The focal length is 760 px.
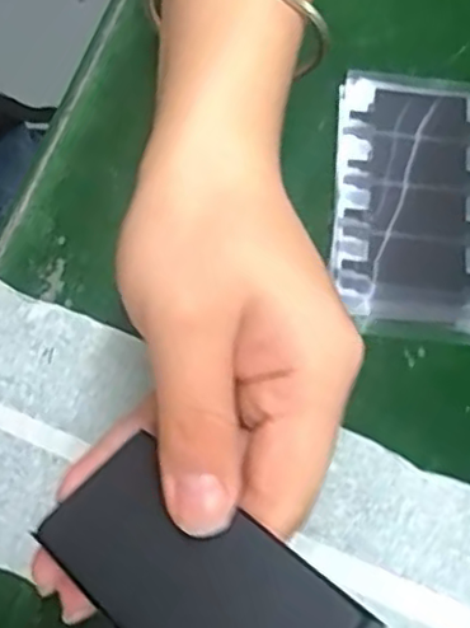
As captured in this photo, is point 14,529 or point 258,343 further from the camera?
point 14,529

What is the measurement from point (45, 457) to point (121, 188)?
4.20 inches

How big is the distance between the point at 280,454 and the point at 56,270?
141 millimetres

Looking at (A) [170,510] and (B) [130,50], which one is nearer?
(A) [170,510]

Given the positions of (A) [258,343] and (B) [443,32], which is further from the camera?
(B) [443,32]

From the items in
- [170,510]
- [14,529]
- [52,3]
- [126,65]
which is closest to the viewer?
[170,510]

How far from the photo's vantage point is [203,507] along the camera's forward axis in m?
0.180

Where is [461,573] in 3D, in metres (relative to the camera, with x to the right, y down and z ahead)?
(0.079, 0.090, 0.285)

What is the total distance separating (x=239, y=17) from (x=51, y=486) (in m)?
0.174

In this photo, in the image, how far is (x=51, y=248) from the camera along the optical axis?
0.954ft

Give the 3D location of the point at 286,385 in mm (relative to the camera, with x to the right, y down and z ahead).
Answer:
(12, 17, 183)

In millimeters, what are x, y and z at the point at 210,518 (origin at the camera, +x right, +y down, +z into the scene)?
(-6, 46, 179)

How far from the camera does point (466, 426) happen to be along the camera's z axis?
11.63 inches

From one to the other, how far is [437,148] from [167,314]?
0.176m

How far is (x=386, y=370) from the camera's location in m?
0.296

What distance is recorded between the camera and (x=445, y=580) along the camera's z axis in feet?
0.932

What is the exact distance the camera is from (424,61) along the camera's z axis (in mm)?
321

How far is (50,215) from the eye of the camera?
292 millimetres

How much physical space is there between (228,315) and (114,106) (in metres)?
0.159

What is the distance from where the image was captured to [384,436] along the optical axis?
29.2cm

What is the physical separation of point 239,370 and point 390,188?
147 mm

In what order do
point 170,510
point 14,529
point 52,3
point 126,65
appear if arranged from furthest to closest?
point 52,3 → point 126,65 → point 14,529 → point 170,510

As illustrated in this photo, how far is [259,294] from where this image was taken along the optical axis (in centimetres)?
18.3
